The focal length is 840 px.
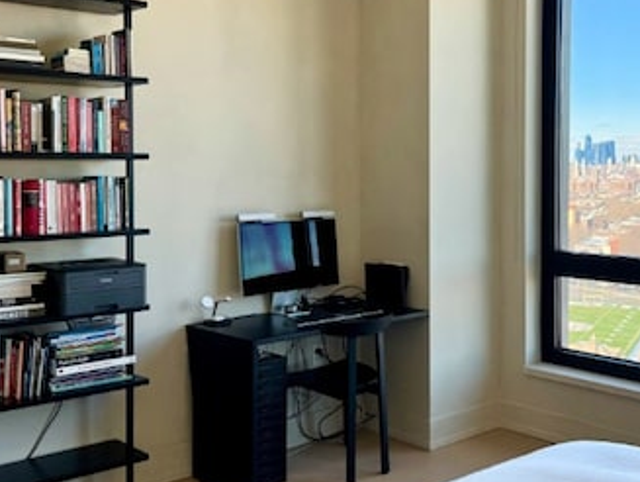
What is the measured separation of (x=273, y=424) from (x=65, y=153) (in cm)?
139

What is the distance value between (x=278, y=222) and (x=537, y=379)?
155cm

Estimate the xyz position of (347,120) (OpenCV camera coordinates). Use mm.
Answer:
(148, -640, 4428)

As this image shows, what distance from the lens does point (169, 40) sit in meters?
3.75

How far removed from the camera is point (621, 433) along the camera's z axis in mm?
3894

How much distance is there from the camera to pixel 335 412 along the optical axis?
442 centimetres

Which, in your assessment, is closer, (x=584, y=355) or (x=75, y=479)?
(x=75, y=479)

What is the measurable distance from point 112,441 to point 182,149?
1.29m

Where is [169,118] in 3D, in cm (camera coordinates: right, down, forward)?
(-66, -55, 378)

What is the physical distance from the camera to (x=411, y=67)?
4.14 m

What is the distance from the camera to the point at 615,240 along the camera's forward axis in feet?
13.2

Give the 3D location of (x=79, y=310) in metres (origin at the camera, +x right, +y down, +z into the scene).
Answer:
(-0.89, 0.25, 3.27)

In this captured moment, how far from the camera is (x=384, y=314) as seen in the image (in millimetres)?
3936

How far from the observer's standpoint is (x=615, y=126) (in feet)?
13.1

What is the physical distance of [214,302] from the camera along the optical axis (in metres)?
3.97

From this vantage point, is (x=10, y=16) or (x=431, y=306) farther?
(x=431, y=306)

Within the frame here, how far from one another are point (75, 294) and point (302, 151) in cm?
145

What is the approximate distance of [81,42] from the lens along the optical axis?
3500 millimetres

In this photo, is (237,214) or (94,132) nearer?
(94,132)

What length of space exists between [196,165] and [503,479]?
87.8 inches

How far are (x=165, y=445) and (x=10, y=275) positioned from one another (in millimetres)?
1116
